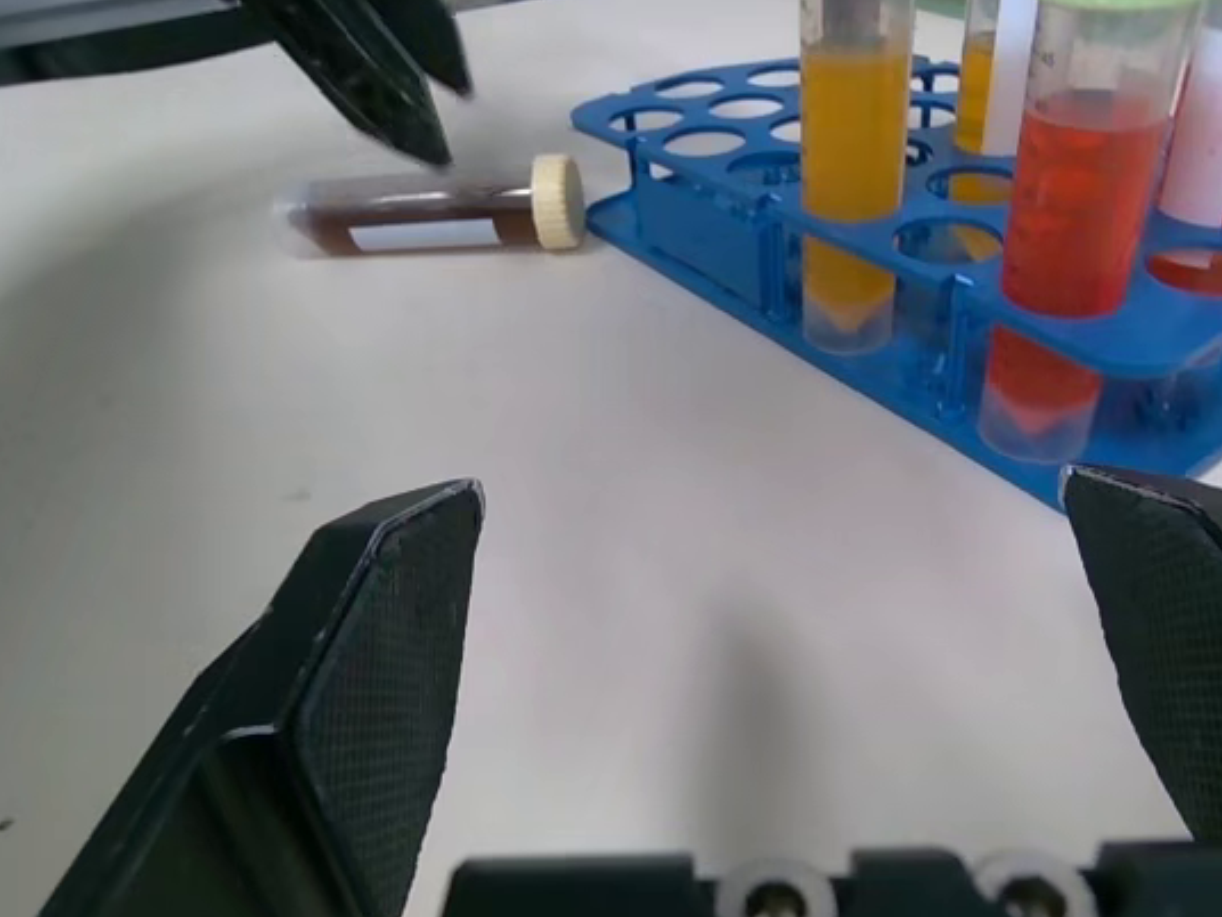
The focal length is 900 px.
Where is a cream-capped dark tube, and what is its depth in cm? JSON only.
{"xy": [400, 213], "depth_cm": 32.4}
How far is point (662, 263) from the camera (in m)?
0.31
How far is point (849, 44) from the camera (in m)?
0.21
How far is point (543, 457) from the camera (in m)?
0.24
